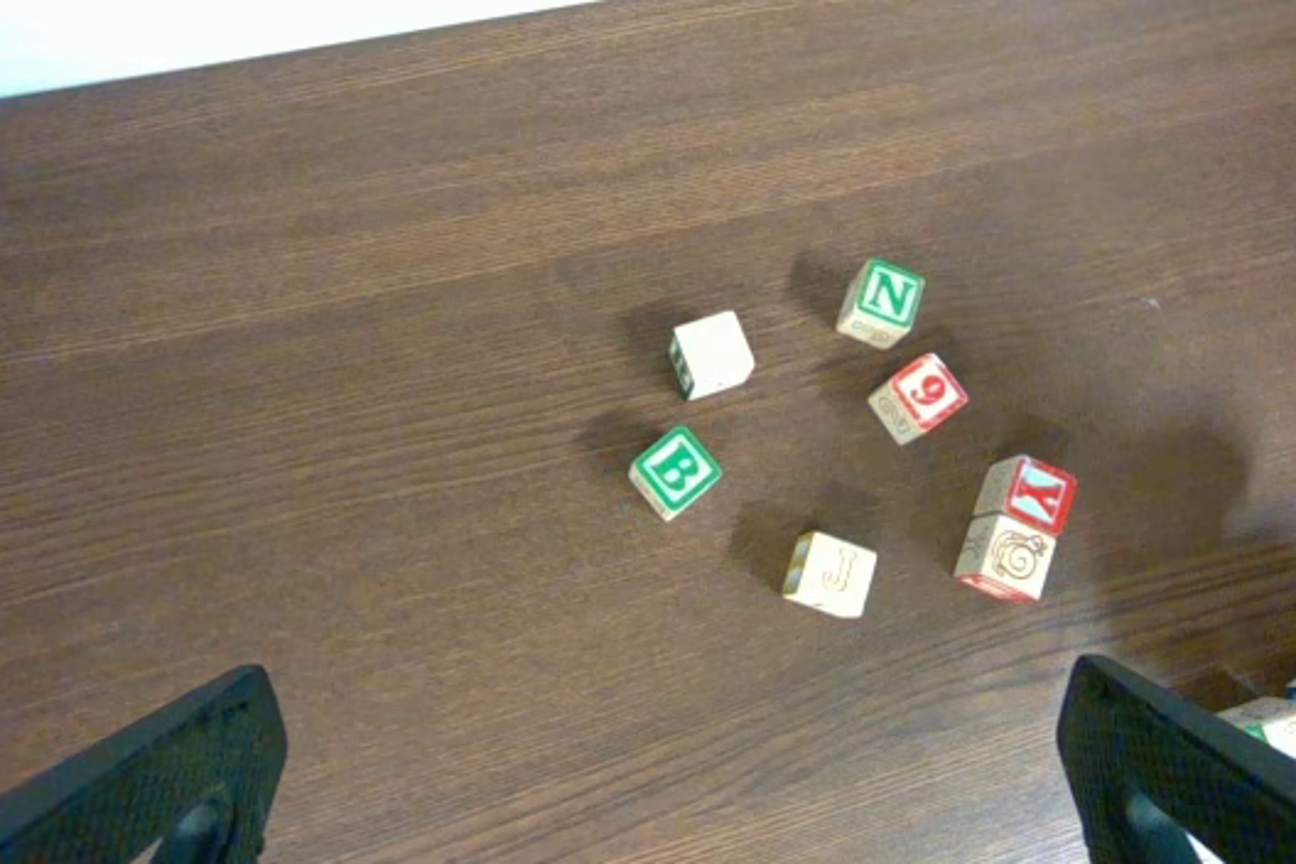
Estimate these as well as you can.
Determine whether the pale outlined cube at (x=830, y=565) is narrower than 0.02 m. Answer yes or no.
no
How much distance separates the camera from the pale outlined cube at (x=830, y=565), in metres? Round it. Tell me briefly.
0.36 m, roughly.
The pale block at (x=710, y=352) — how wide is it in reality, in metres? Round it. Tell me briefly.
About 0.03 m.
